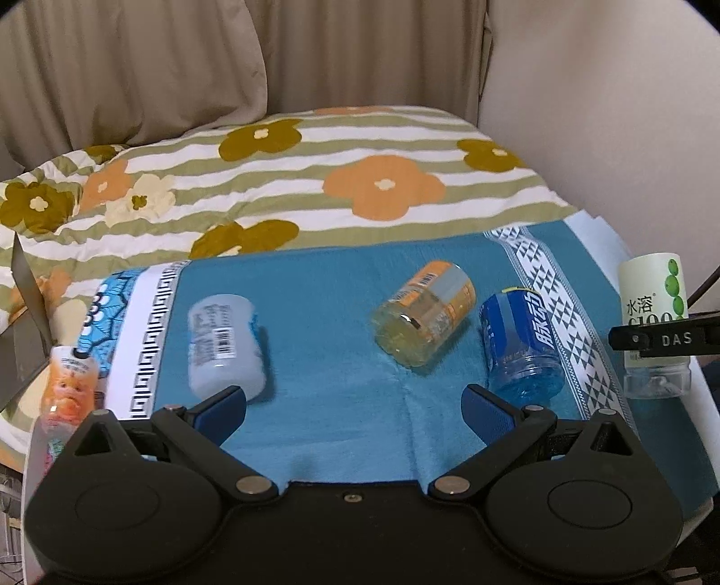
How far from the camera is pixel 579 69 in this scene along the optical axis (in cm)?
60.7

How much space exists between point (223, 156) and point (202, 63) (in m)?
0.458

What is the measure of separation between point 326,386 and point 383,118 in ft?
3.352

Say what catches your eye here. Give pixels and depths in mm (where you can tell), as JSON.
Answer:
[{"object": "small orange bottle", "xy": [67, 387]}, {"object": "floral striped quilt", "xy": [314, 179], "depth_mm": 779}, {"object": "teal cloth", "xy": [324, 405], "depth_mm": 264}, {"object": "wall", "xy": [607, 113], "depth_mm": 588}, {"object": "white cup", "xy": [225, 344], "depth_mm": 231}, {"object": "orange-yellow cup", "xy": [425, 313], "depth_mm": 248}]

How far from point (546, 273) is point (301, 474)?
341 millimetres

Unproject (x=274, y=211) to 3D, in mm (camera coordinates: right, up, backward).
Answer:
(-175, 223, -714)

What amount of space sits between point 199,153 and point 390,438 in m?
1.007

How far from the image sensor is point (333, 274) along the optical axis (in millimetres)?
351

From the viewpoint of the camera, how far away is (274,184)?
0.771 metres

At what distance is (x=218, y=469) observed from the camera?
0.065 m

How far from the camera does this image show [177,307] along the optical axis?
32.4 centimetres

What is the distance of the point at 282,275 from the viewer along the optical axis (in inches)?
13.74

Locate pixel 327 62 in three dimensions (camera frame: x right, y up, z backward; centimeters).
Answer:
(-9.8, 96.5, -103.5)

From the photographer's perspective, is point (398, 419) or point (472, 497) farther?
point (398, 419)

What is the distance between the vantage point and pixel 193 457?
0.068 metres

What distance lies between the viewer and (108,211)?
76.4 cm

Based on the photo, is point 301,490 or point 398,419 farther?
point 398,419
